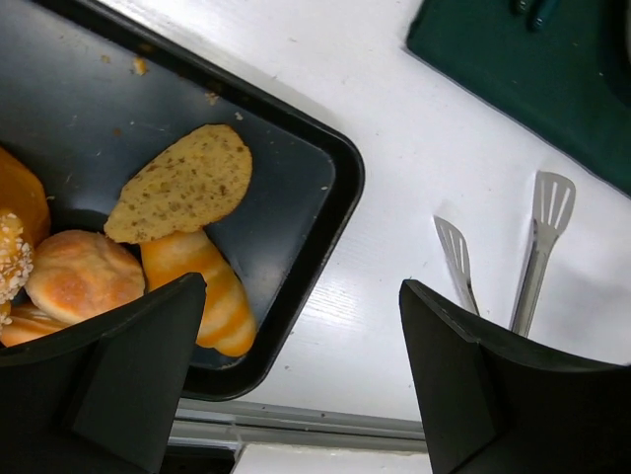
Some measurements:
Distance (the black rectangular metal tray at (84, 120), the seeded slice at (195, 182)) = 76 millimetres
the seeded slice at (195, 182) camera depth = 241 millimetres
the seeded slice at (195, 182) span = 99 millimetres
